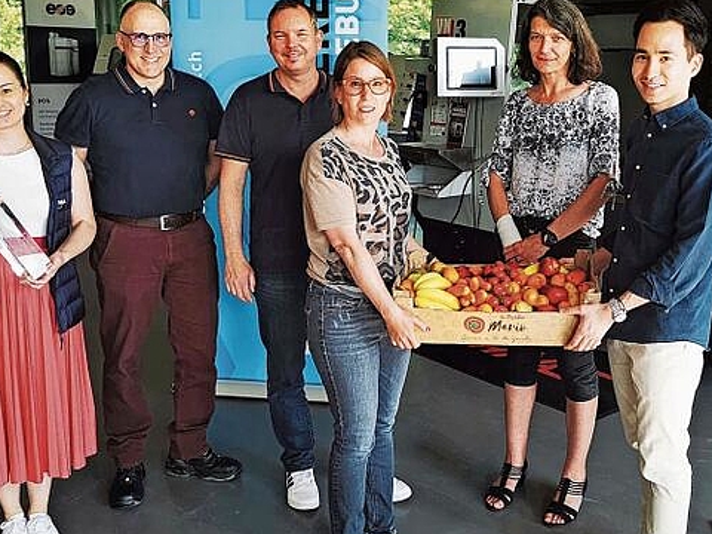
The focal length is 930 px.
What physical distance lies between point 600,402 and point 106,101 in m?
2.51

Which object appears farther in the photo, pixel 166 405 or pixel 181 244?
pixel 166 405

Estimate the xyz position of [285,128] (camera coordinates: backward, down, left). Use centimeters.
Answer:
(-307, -45, 23)

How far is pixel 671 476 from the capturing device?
240 cm

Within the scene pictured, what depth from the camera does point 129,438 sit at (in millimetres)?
3378

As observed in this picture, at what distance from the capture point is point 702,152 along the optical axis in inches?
86.5

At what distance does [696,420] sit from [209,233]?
227 centimetres

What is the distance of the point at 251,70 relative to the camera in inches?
162

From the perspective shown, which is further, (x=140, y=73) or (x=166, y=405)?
(x=166, y=405)

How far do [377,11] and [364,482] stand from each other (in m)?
2.17

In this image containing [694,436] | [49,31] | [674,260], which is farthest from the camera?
[49,31]

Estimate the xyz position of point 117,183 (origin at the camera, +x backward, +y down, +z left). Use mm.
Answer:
(-3144, -277, 783)

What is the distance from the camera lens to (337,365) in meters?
2.47

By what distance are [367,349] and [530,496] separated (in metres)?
1.18

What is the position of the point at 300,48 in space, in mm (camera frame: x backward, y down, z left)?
(-2971, -693, 174)

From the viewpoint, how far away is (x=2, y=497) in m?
2.98

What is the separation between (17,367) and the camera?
9.30ft

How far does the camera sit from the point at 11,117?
8.97ft

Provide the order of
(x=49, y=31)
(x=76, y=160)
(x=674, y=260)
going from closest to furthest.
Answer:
(x=674, y=260)
(x=76, y=160)
(x=49, y=31)

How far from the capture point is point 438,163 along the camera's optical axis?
647 centimetres

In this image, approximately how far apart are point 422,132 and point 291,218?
372 cm

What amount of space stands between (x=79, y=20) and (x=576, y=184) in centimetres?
751
